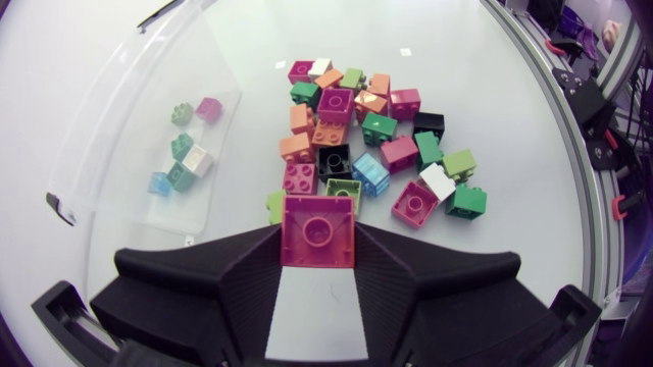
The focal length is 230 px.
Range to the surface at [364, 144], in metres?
~0.246 metres

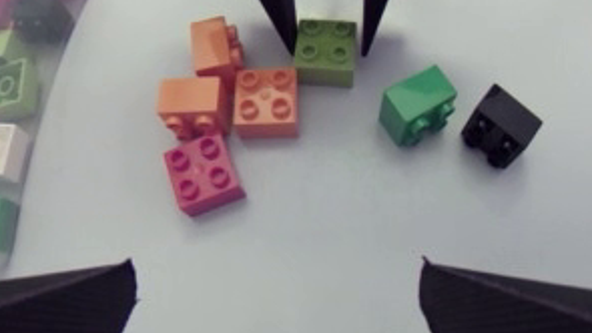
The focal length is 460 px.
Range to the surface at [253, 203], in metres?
~0.230 metres

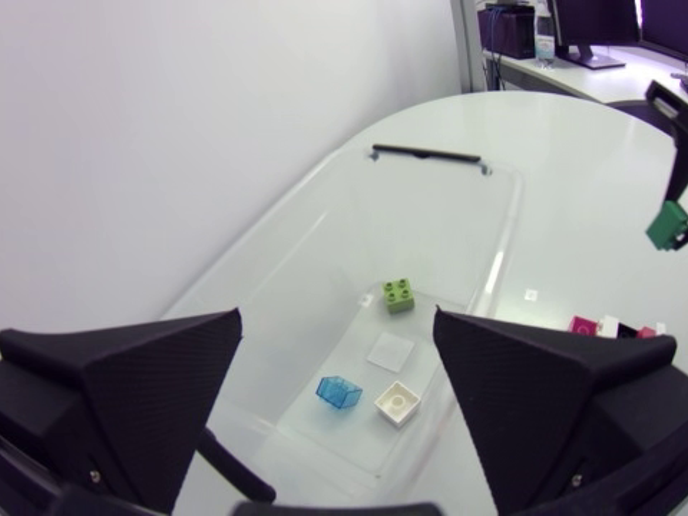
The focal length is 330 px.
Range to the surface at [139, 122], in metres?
~0.363 metres

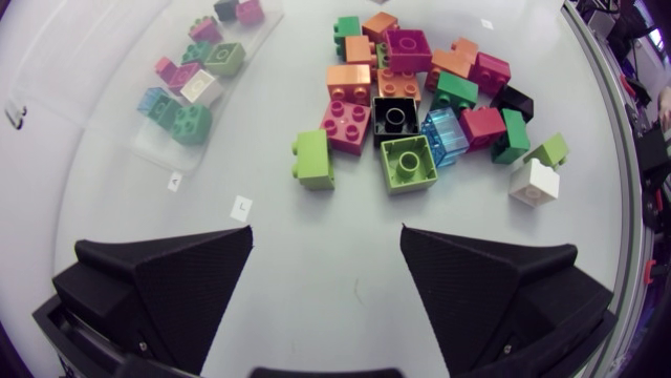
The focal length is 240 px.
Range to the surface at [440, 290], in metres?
~0.066 metres

